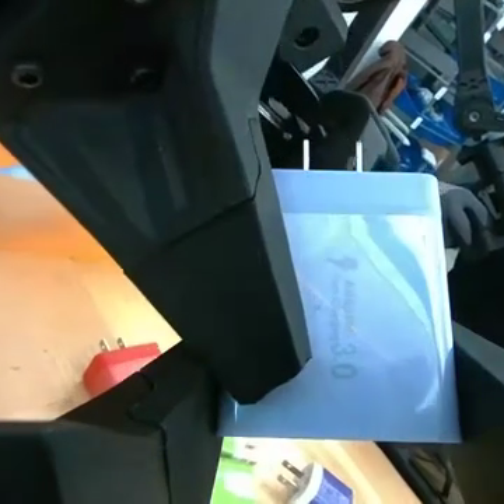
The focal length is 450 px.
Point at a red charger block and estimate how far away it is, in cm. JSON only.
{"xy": [116, 363], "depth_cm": 27.7}
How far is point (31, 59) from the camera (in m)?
0.074
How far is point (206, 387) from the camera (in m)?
0.080
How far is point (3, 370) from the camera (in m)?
0.262
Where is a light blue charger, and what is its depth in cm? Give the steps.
Location: (371, 392)
Edge pixels: (339, 438), (347, 172)
Span in the image = √((347 - 339)² + (438 - 172)²) = 266 px
Real span ≈ 5.3 cm
Depth = focal length × real span / span in the image = 450 × 5.3 / 266 = 9.0 cm
